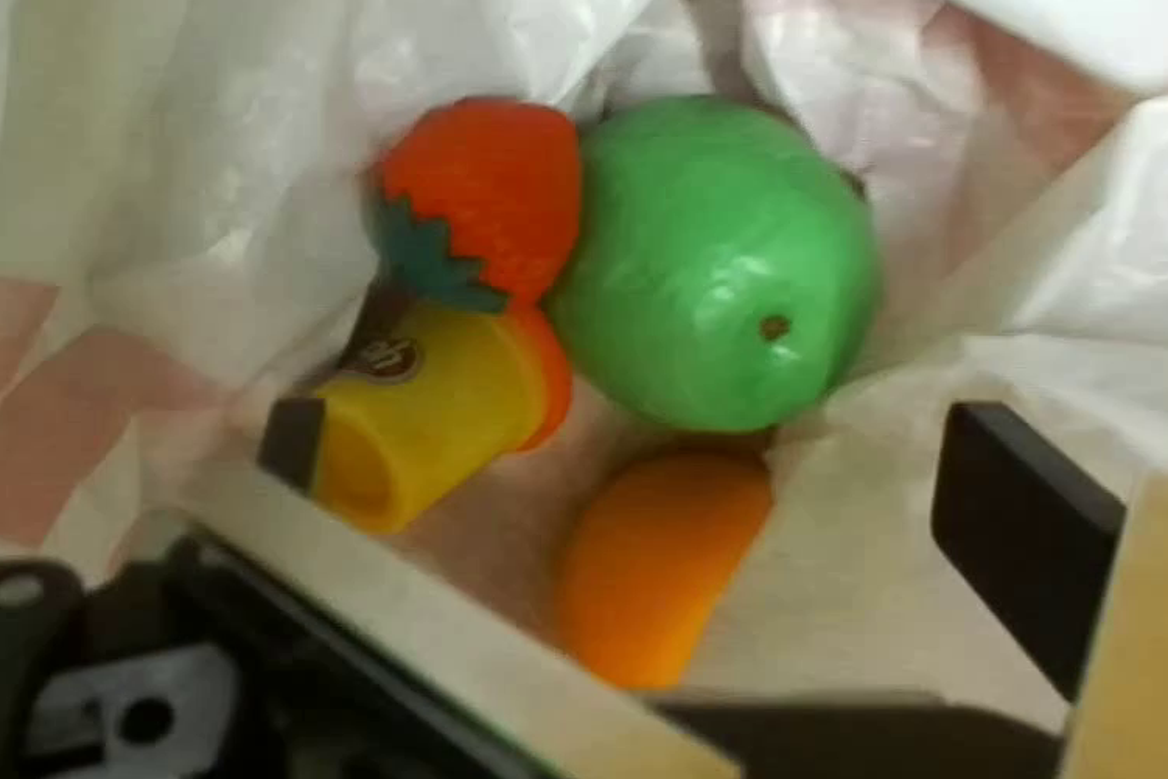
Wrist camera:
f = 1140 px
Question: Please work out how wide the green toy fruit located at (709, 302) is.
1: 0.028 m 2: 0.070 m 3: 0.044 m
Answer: 2

